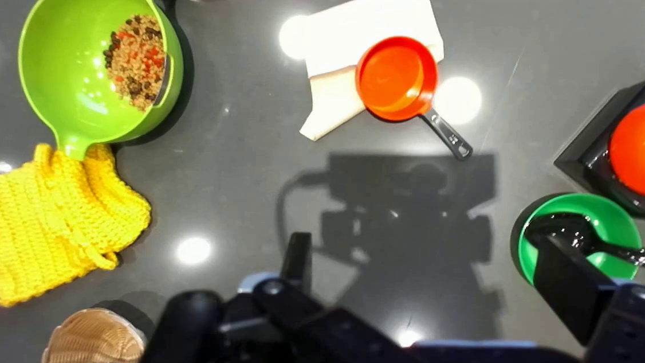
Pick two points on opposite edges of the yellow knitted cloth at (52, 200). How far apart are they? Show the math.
Actual size ≈ 17.3 cm
Edges: (34, 151), (80, 275)
Size in pixels = √((80 − 34)² + (275 − 151)²) = 132 px
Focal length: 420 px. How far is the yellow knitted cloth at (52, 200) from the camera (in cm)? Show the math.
Distance from the camera = focal length × actual size ÷ size in pixels = 420 × 17.3 ÷ 132 = 55.0 cm
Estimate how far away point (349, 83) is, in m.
0.52
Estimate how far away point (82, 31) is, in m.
0.54
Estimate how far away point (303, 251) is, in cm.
14.0
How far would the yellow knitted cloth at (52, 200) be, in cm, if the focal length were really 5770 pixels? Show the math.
Distance from the camera = focal length × actual size ÷ size in pixels = 5770 × 17.3 ÷ 132 = 756.2 cm
